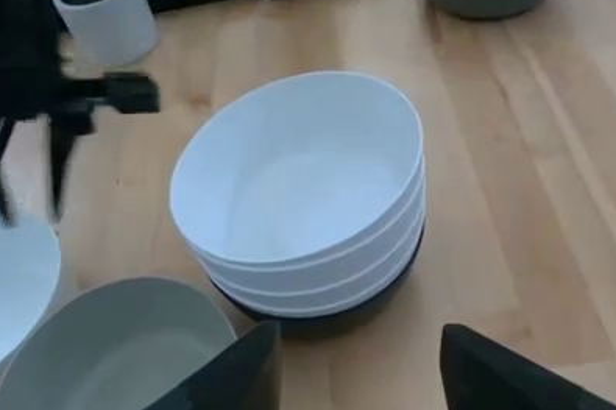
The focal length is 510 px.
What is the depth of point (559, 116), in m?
0.448
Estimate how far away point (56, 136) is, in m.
0.315
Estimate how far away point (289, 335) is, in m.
0.365
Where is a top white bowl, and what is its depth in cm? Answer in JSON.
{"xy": [298, 166], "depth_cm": 36.4}
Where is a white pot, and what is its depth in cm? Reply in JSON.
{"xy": [111, 22], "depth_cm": 55.4}
